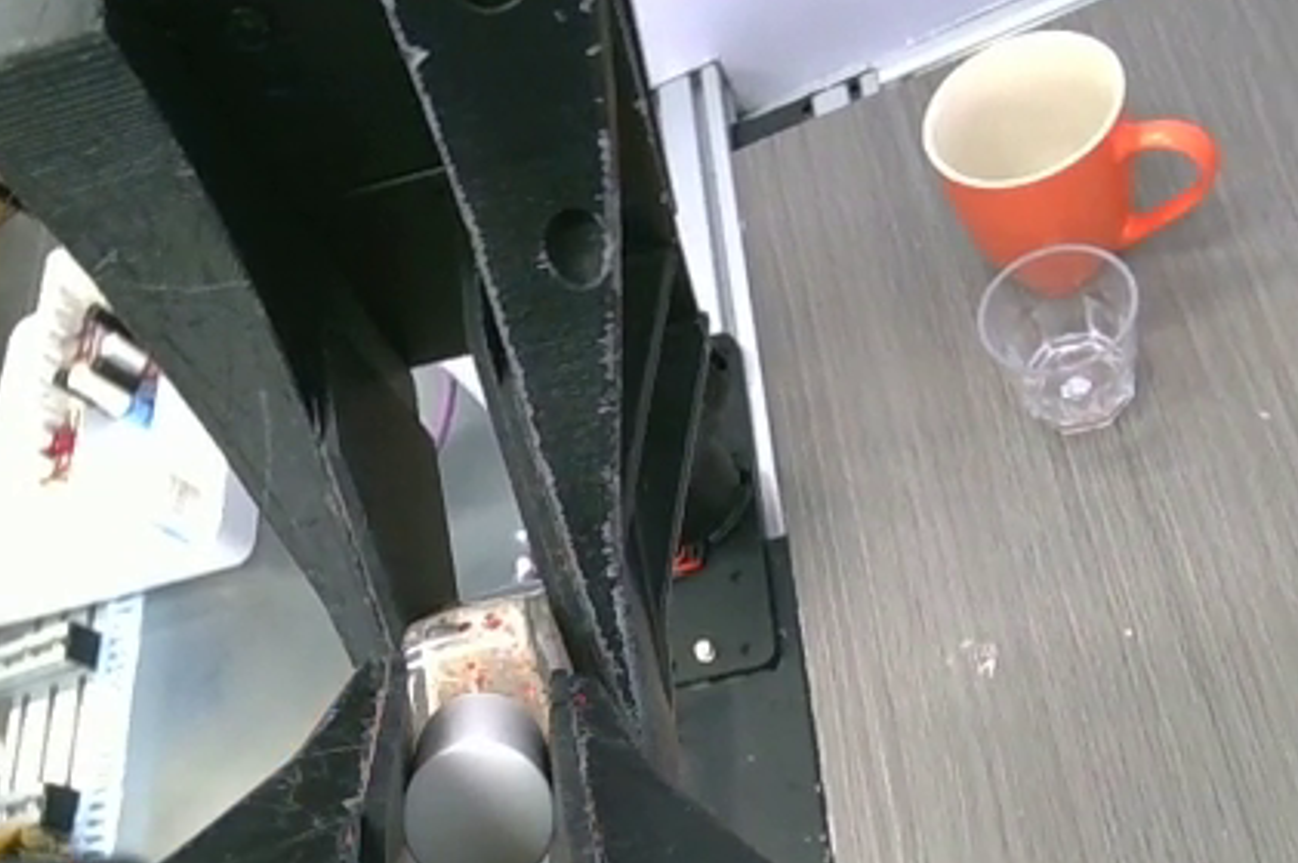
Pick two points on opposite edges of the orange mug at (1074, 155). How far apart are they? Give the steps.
Actual size ≈ 10.6 cm
Edges: (1015, 37), (1120, 247)
Size in the image = sqrt((1120 - 1015)^2 + (247 - 37)^2) = 235 px
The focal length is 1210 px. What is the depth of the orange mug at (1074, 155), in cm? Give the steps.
Depth = focal length * actual size / size in the image = 1210 * 10.6 / 235 = 54.6 cm
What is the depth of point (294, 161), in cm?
15.8
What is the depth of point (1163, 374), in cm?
54.5
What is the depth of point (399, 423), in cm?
18.7
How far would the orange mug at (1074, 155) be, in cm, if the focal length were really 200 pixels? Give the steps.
Depth = focal length * actual size / size in the image = 200 * 10.6 / 235 = 9.0 cm
